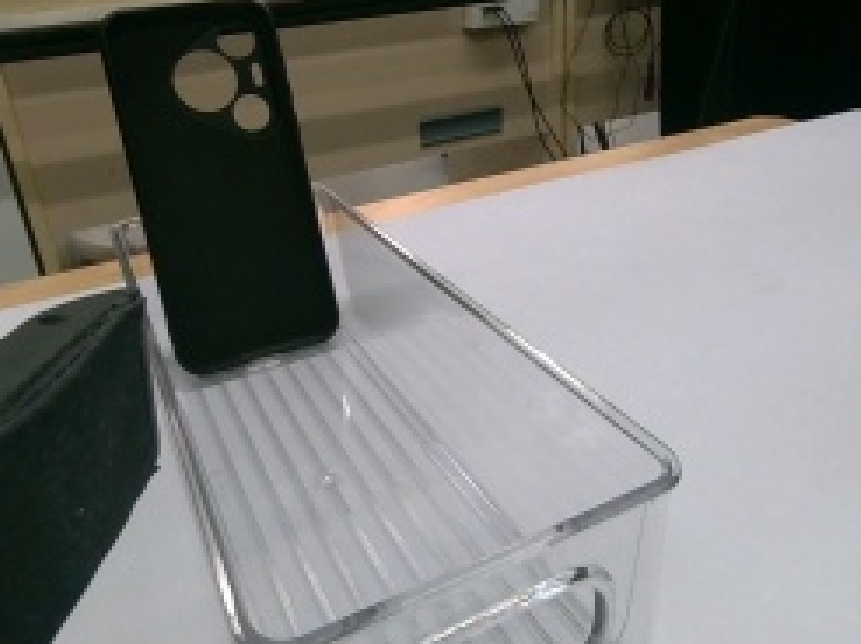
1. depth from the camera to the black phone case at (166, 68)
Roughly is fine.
0.34m
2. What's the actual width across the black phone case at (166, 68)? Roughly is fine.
0.08m
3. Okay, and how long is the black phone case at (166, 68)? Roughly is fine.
0.16m
